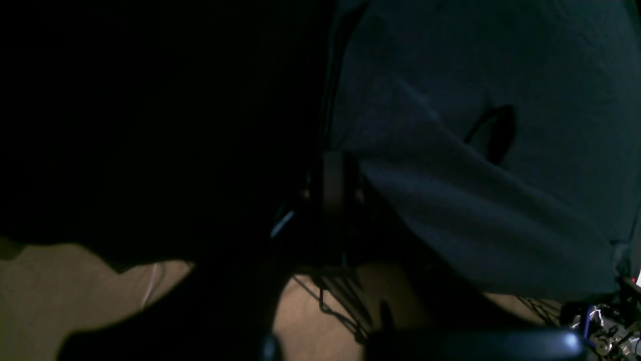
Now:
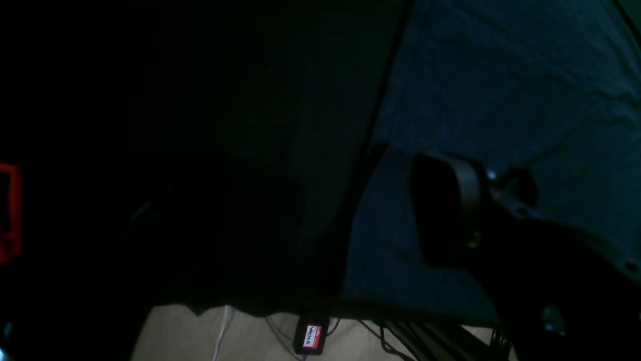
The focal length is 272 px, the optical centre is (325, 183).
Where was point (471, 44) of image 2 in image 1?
out of view
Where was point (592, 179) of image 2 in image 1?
[556, 139]
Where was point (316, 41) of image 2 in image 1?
out of view
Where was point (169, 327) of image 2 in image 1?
[82, 285]
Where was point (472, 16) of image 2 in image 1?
out of view
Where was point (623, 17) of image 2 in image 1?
out of view
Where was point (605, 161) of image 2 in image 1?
[571, 122]
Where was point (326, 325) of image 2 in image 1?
hidden
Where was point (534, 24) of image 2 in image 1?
out of view
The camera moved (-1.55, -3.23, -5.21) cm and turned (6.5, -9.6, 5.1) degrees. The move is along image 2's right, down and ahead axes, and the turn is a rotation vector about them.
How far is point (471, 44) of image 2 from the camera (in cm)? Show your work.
In image 1: out of view, so can't triangulate
Depth by eye ~ 21.3 cm
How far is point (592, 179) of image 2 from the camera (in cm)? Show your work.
In image 1: (556, 139)
Lens distortion: small
With the camera's turn undone = (556, 139) rotated by (-6.5, 9.6, -5.1) degrees = (638, 139)
Shift in x = 638 - 592 = 46 px
Pixels from centre = 638 - 325 = 313 px
Depth = (focal length * move right - pixels from centre * move ahead) / shift = (272 * (-1.55) - 313 * (-5.21)) / 46 = (-421.6 - (-1630.73)) / 46 = 1209.13 / 46 = 26.3 cm
